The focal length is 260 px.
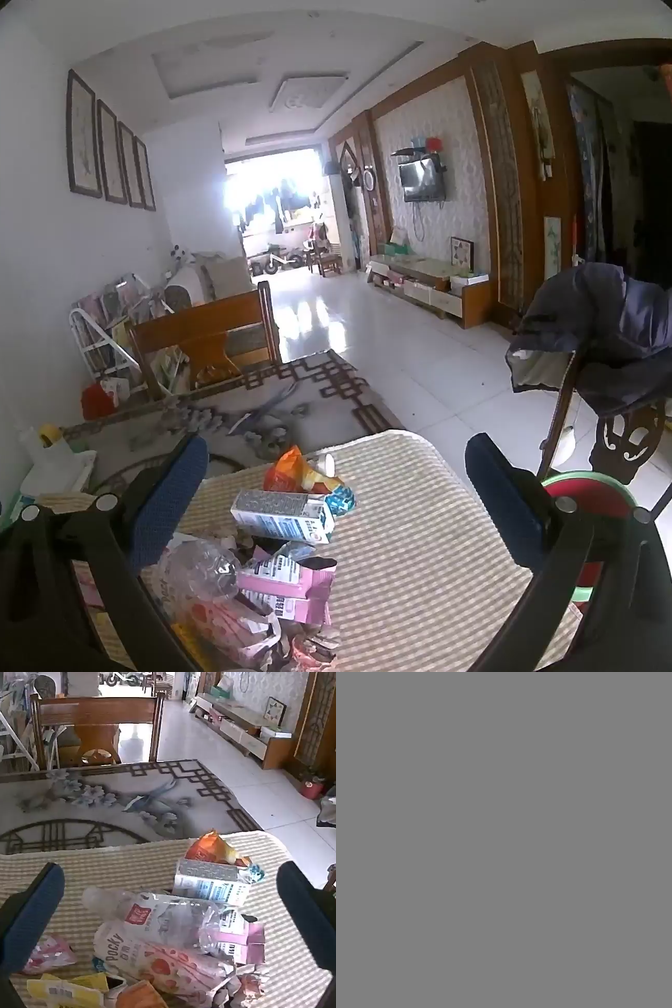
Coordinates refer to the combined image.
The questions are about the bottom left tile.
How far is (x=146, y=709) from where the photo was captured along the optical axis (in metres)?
0.731

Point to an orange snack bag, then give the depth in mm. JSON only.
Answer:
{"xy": [210, 849], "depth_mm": 437}

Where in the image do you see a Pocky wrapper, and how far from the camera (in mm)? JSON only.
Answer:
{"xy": [161, 966], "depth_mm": 285}

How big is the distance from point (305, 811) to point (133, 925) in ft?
7.222

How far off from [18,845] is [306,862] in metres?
1.686

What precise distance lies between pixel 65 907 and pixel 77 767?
1.725 feet

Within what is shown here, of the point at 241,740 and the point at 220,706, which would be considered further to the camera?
the point at 220,706

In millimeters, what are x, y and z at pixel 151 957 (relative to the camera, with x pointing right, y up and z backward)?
(-20, -141, -291)

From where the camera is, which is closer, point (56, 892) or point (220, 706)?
point (56, 892)

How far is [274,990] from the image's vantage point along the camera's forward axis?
0.312 metres

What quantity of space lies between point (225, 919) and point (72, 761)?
698mm

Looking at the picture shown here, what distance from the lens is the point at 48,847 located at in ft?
1.580

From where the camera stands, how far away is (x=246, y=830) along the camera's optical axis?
586 mm

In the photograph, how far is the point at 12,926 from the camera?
0.071m

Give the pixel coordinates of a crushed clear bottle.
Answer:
(156,915)

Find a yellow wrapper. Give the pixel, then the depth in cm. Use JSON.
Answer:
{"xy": [71, 996], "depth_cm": 20.8}

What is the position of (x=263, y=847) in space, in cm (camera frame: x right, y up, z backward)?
(20.4, -2.2, -54.1)

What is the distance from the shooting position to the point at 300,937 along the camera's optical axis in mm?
378

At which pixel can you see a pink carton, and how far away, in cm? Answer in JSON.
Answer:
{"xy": [244, 943], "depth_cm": 31.3}

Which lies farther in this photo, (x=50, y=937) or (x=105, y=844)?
(x=105, y=844)

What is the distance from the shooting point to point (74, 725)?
0.701 meters

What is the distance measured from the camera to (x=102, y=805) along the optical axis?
23.84 inches
